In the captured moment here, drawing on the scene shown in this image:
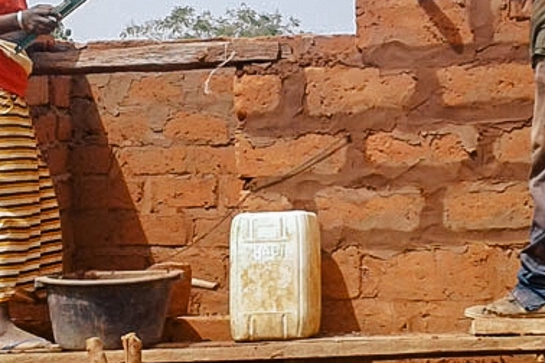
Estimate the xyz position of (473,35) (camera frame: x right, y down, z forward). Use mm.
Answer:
(788, -573, 4225)

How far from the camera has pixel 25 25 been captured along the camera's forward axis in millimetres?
4125

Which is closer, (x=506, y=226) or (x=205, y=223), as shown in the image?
(x=506, y=226)

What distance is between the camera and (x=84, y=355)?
3.71m

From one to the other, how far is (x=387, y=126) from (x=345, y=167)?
0.77ft

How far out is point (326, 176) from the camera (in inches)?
170

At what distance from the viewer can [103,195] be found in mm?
5220

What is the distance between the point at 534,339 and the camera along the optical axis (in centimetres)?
351

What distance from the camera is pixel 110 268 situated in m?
5.16

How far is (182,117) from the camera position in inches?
213

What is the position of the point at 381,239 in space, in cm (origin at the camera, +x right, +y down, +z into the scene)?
(43, 23, 428)

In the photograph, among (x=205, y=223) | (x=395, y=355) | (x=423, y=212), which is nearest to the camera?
(x=395, y=355)

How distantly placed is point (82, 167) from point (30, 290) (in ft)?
3.90

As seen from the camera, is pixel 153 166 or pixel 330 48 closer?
pixel 330 48

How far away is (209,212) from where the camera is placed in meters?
5.27

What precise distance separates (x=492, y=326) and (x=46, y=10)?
2.02 meters

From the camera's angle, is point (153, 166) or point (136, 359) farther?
point (153, 166)

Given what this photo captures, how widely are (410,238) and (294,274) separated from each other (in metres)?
0.58

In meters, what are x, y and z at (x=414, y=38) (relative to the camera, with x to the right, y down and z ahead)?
(0.56, -0.57, 4.27)

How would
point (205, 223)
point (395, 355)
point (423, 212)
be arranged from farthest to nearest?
point (205, 223) → point (423, 212) → point (395, 355)

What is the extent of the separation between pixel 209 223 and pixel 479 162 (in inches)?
60.1

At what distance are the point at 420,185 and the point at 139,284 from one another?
3.82 ft

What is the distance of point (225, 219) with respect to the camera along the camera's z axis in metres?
5.08
